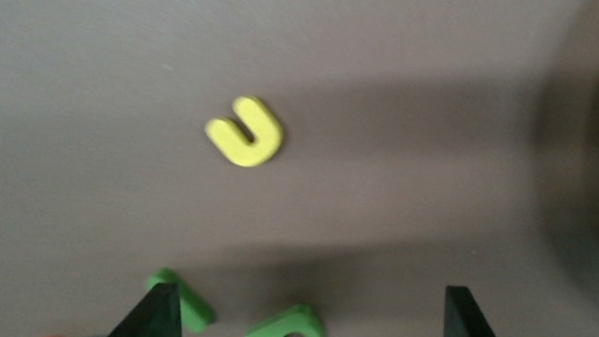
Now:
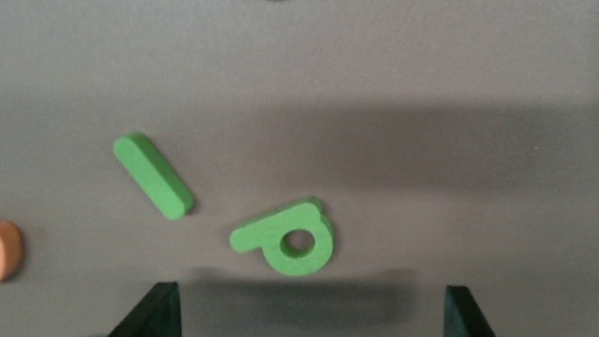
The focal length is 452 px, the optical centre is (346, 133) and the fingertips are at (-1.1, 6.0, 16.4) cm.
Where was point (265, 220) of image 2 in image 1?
[267, 327]
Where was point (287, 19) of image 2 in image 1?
[268, 179]
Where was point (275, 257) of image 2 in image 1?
out of view
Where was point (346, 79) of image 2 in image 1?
[318, 219]
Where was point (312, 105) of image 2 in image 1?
[294, 239]
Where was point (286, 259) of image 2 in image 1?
out of view
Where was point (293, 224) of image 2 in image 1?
[289, 329]
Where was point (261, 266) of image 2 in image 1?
out of view
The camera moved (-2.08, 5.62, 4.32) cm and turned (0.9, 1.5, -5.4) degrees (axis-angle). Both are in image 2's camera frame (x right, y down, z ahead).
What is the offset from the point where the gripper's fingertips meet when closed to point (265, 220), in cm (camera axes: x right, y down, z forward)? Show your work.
Match in image 1: (267, 327)
Lens distortion: small
Corrected for the turn = (267, 327) rotated by (-0.9, -1.5, 5.4) degrees = (236, 328)
Shift in y = 328 - 220 = 108 px
Pixels from centre = 328 - 133 = 195 px
Depth = (focal length * move down - pixels from centre * move ahead) / shift = (452 * 5.62 - 195 * 4.32) / 108 = (2540.24 - 842.4) / 108 = 1697.84 / 108 = 15.7 cm
Right of the camera = (x - centre x) * depth / focal length = (265 - 346) * 15.7 / 452 = -2.8 cm
Down from the camera = (y - centre y) * depth / focal length = (220 - 133) * 15.7 / 452 = 3.0 cm
Offset = (right, down, depth) - fingertips = (-2.8, 3.0, 15.7) - (-1.1, 6.0, 16.4) = (-1.7, -3.0, -0.7) cm
Would closing now pinch that exact spot? no
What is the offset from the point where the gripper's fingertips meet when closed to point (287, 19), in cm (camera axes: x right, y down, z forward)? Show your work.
Match in image 1: (268, 179)
Lens distortion: small
Corrected for the turn = (268, 179) rotated by (-0.9, -1.5, 5.4) degrees = (251, 178)
Shift in y = 178 - 19 = 159 px
Pixels from centre = 178 - 133 = 45 px
Depth = (focal length * move down - pixels from centre * move ahead) / shift = (452 * 5.62 - 45 * 4.32) / 159 = (2540.24 - 194.4) / 159 = 2345.84 / 159 = 14.8 cm
Right of the camera = (x - centre x) * depth / focal length = (287 - 346) * 14.8 / 452 = -1.9 cm
Down from the camera = (y - centre y) * depth / focal length = (19 - 133) * 14.8 / 452 = -3.7 cm
Offset = (right, down, depth) - fingertips = (-1.9, -3.7, 14.8) - (-1.1, 6.0, 16.4) = (-0.8, -9.7, -1.6) cm
Would closing now pinch that exact spot? no
